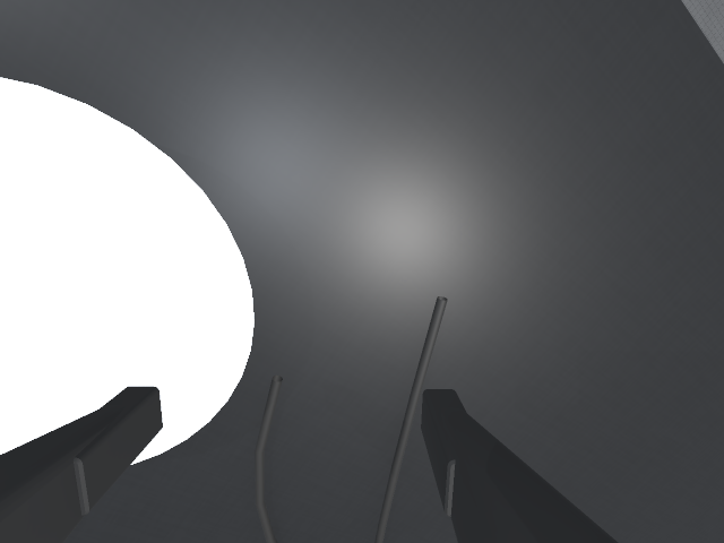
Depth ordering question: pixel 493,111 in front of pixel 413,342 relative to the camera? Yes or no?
Yes.
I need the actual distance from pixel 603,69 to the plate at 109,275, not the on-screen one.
214 millimetres.
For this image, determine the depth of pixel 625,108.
150 millimetres.
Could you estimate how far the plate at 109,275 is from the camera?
137 millimetres.
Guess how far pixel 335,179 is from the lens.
142 millimetres.
